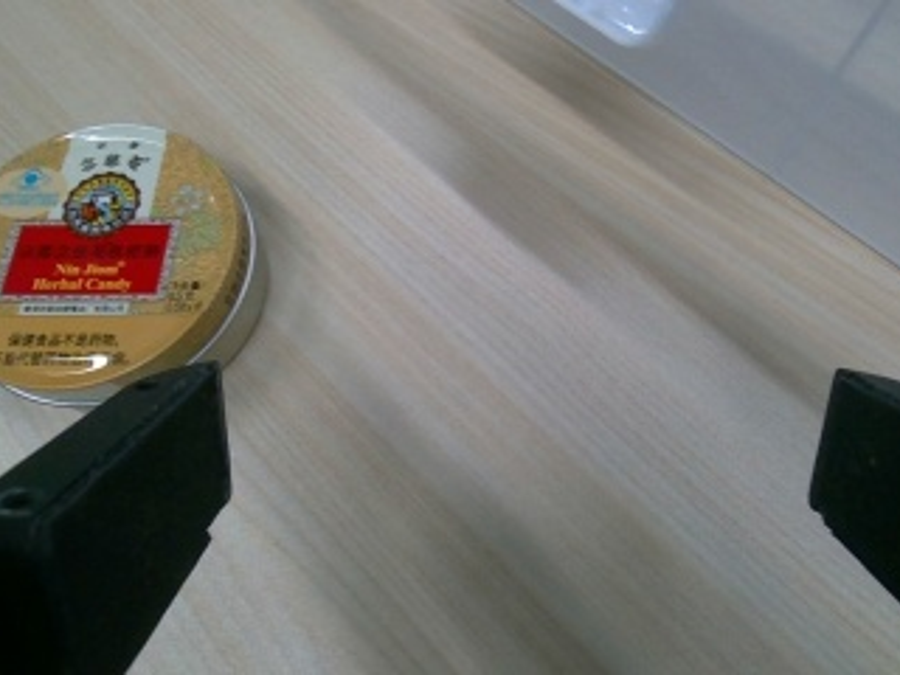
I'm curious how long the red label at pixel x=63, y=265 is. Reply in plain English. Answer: Measured along its longest side, the red label at pixel x=63, y=265 is about 3.6 cm.
